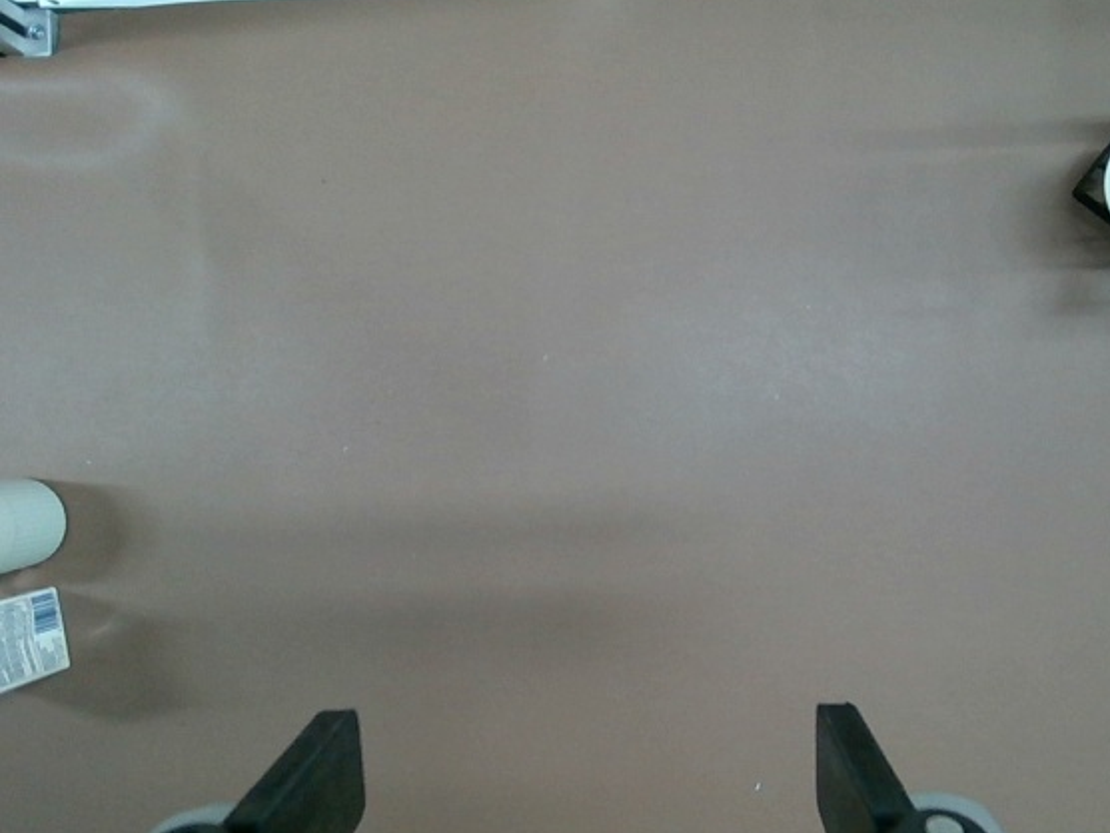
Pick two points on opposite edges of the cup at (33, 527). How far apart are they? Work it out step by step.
True size: about 7.2 cm
Edges: (33, 480), (33, 566)
Apparent size = 566 - 480 = 86 px
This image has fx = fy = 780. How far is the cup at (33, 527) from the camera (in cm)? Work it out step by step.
Distance = focal length * true size / apparent size = 780 * 7.2 / 86 = 65.3 cm
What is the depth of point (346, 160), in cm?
64.0
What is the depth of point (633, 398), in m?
0.635
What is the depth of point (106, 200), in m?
0.652
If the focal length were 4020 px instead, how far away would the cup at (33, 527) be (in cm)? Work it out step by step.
Distance = focal length * true size / apparent size = 4020 * 7.2 / 86 = 336.6 cm
